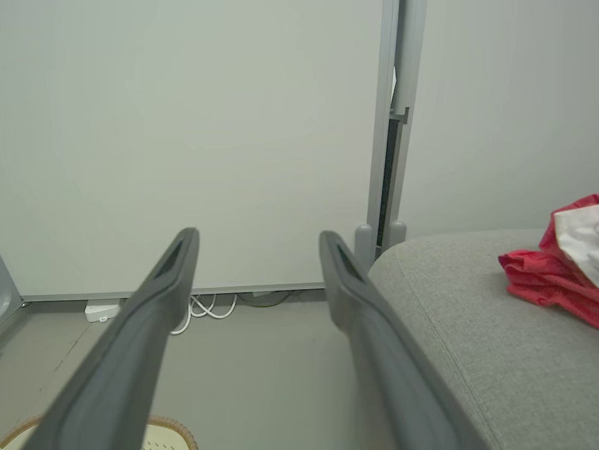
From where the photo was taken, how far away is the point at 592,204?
302 mm

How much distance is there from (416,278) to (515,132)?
1.629ft

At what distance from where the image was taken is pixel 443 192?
74.0 centimetres

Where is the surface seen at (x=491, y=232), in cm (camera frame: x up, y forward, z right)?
(-1.2, 48.7, 28.6)

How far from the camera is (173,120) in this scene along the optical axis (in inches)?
23.52

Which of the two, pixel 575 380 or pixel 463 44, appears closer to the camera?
pixel 575 380

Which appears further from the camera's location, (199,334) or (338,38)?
(199,334)

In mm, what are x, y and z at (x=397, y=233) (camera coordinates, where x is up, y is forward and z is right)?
(-21, 772, 233)

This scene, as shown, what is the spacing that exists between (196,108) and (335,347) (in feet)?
2.002

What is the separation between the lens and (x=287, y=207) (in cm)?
70.9

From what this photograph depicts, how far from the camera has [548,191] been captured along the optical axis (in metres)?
0.757

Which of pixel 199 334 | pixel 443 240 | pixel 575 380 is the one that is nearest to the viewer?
pixel 575 380

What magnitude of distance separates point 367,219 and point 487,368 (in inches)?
19.42

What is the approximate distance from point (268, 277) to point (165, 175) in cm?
35.9

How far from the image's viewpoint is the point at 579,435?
0.211m

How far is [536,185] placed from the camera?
74.7 cm

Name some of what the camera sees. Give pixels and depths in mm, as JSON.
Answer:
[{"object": "clothing", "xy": [551, 277], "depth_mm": 304}]

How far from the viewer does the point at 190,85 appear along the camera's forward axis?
0.574 metres
